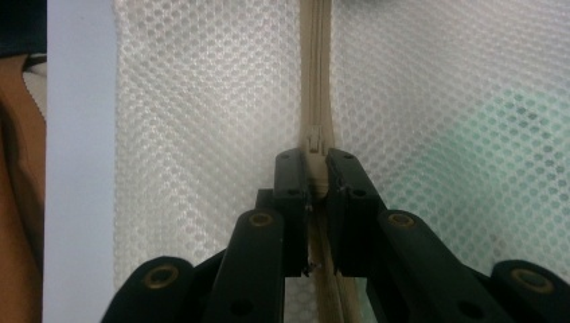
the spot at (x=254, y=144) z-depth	4.7 inches
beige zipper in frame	Yes
